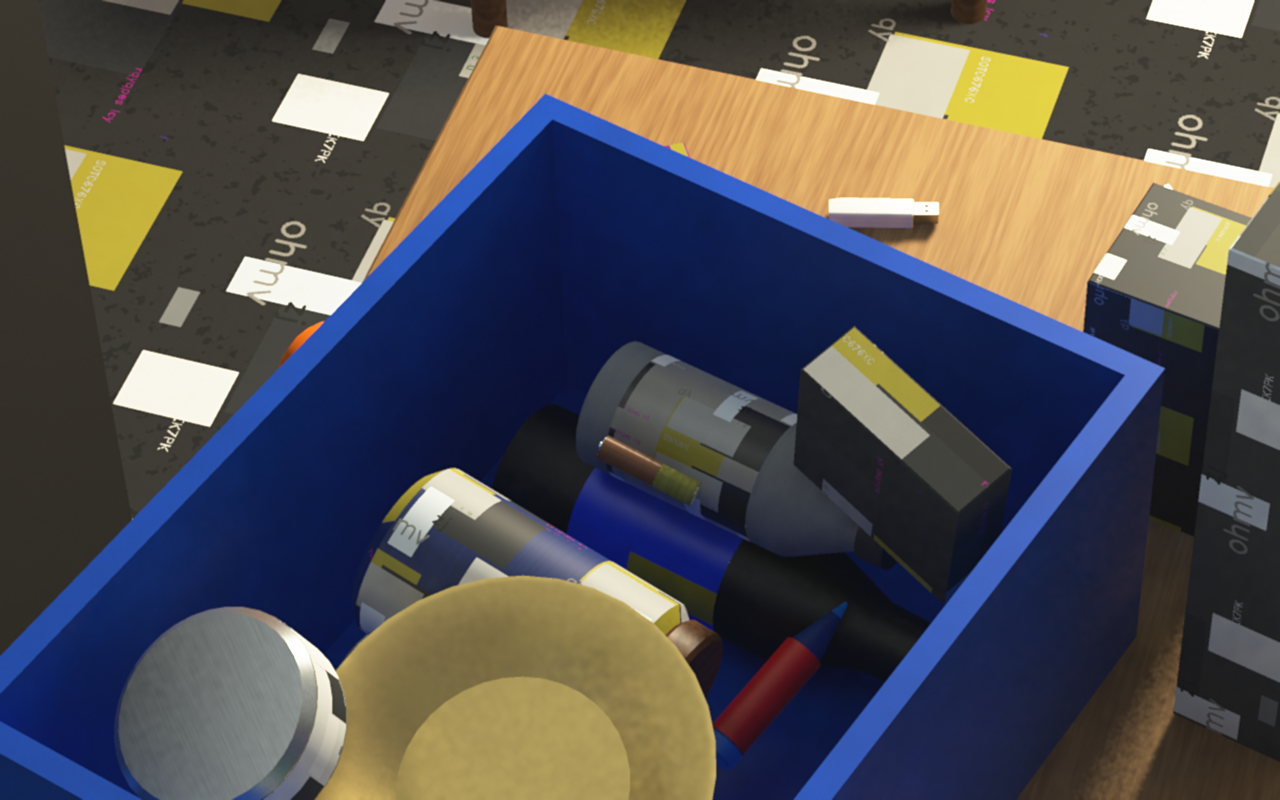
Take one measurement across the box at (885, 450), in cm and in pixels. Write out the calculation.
Actual size ≈ 10.4 cm
Opposite edges: (800, 371), (989, 547)
Size in pixels = √((989 - 800)² + (547 - 371)²) = 258 px
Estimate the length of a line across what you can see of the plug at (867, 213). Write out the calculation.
Actual size ≈ 5.1 cm
Opposite edges: (829, 213), (938, 213)
Size in pixels = 938 - 829 = 109 px
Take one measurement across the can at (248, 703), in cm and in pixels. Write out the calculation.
Actual size ≈ 8.7 cm
Opposite edges: (118, 703), (345, 703)
Size in pixels = 345 - 118 = 227 px
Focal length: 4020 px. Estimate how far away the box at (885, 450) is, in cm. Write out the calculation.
Distance = focal length · actual size / size in pixels = 4020 · 10.4 / 258 = 162.0 cm
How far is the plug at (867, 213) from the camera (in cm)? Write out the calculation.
Distance = focal length · actual size / size in pixels = 4020 · 5.1 / 109 = 188.1 cm
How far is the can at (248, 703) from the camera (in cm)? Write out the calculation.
Distance = focal length · actual size / size in pixels = 4020 · 8.7 / 227 = 154.1 cm
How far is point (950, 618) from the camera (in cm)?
152.0
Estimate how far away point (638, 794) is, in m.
1.52
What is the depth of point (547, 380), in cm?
181.3
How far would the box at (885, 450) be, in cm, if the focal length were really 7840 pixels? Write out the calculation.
Distance = focal length · actual size / size in pixels = 7840 · 10.4 / 258 = 316.0 cm
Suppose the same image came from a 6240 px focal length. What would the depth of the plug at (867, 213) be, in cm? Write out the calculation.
Distance = focal length · actual size / size in pixels = 6240 · 5.1 / 109 = 292.0 cm
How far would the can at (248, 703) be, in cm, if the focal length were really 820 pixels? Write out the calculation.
Distance = focal length · actual size / size in pixels = 820 · 8.7 / 227 = 31.4 cm
